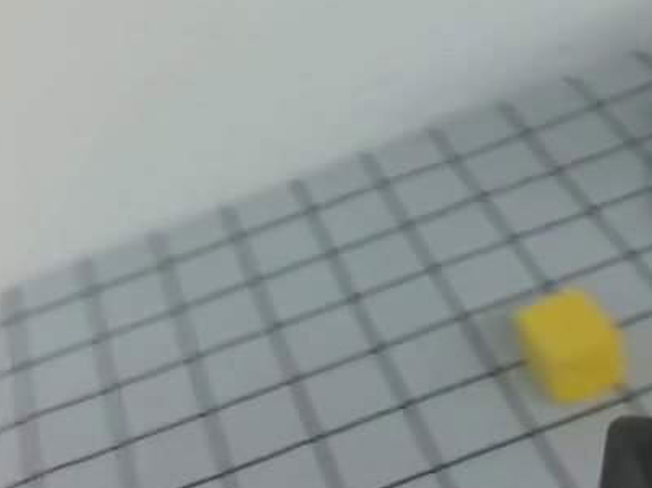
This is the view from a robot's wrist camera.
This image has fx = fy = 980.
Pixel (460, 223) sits 59.6 cm from the camera.
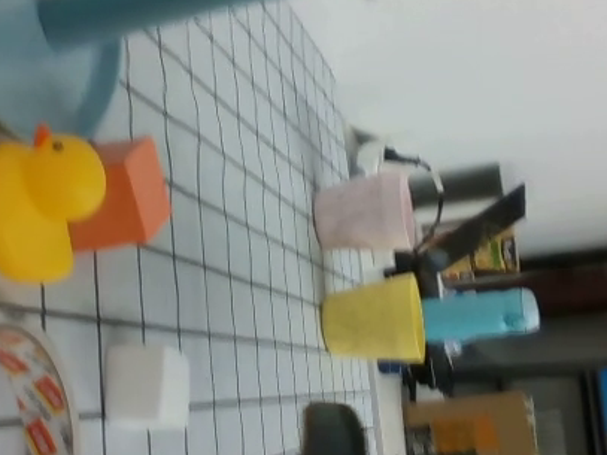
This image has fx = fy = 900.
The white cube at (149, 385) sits 38.8 cm from the camera.
